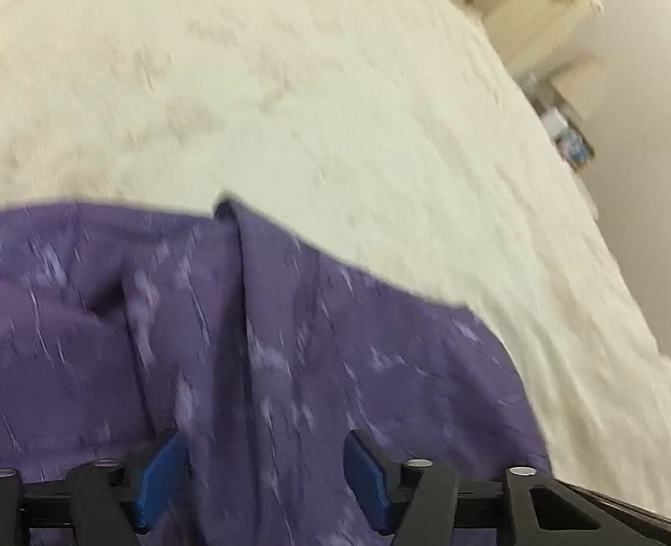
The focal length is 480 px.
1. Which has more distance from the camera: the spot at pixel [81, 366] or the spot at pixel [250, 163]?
The spot at pixel [250, 163]
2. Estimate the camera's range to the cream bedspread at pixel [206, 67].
339 mm
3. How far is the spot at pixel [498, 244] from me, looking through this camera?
491 mm
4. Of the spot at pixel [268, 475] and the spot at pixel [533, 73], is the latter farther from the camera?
Yes
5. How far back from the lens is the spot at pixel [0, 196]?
178 mm
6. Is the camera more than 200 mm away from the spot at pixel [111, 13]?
Yes
